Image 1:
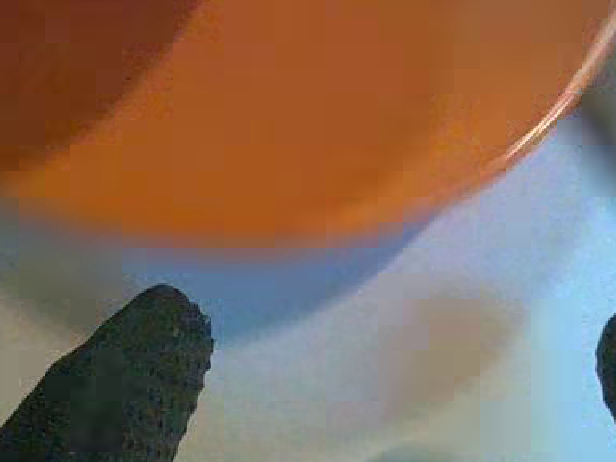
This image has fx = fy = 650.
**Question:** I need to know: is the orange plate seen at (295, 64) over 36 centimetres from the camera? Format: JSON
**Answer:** {"estimate": false}

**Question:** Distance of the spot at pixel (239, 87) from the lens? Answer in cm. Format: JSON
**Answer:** {"estimate_cm": 15.0}

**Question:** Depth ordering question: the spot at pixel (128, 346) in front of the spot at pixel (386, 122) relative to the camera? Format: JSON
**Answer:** {"estimate": true}

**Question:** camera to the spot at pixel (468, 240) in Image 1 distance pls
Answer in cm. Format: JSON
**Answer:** {"estimate_cm": 13.9}

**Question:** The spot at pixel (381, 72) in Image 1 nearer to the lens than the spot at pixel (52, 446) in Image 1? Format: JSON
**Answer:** {"estimate": false}

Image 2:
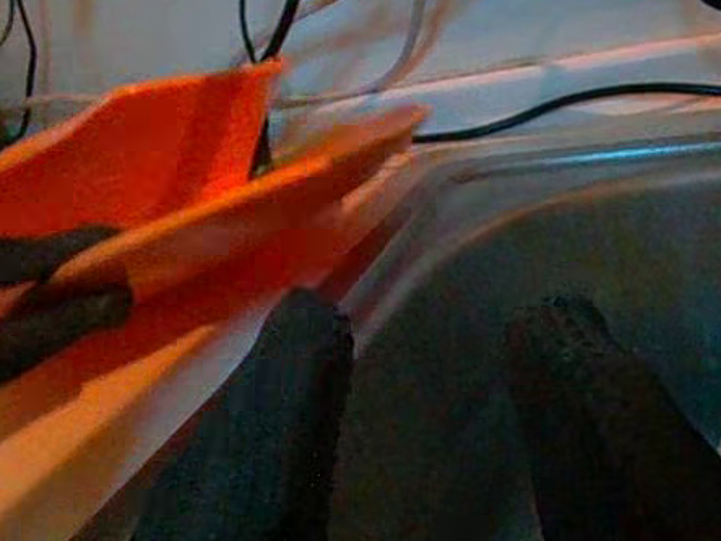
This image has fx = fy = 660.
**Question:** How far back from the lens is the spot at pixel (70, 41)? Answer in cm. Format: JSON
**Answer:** {"estimate_cm": 52.0}

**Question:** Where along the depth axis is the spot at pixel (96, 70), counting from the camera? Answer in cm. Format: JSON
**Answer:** {"estimate_cm": 52.4}

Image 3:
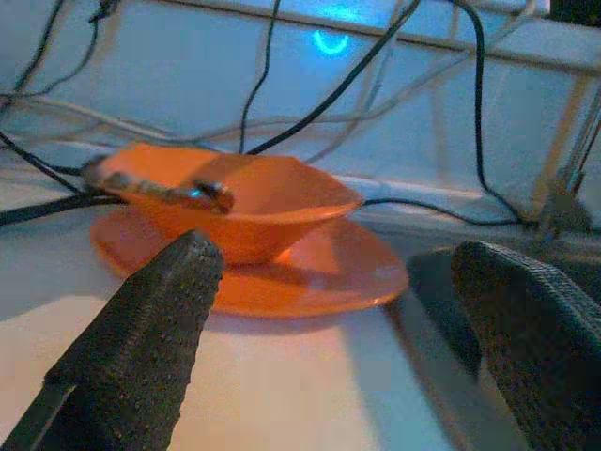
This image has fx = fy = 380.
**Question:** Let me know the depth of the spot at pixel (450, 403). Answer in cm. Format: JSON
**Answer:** {"estimate_cm": 18.3}

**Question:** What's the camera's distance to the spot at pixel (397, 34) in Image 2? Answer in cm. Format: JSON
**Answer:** {"estimate_cm": 41.5}

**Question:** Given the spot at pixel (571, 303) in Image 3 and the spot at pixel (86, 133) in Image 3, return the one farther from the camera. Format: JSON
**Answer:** {"estimate": "spot at pixel (86, 133) in Image 3"}

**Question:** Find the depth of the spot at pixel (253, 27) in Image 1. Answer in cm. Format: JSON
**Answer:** {"estimate_cm": 15.7}

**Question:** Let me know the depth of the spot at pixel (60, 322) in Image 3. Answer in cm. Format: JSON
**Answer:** {"estimate_cm": 19.1}

